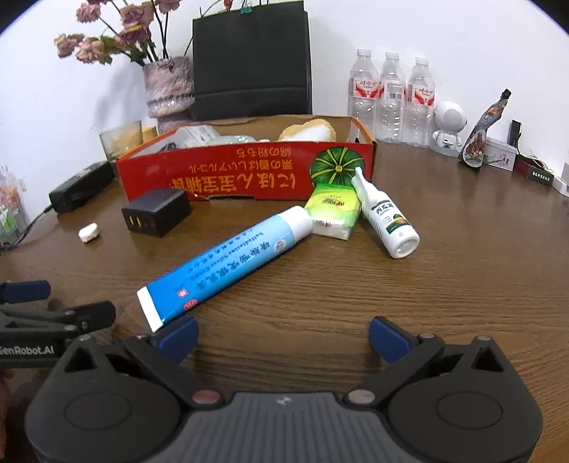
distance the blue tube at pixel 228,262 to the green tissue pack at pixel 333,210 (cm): 10.9
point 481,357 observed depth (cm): 6.9
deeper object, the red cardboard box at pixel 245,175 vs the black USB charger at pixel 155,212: red cardboard box
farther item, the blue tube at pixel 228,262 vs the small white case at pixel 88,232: small white case
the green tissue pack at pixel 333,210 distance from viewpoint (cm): 23.9
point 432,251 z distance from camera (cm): 21.9
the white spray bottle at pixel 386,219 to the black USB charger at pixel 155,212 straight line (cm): 21.6
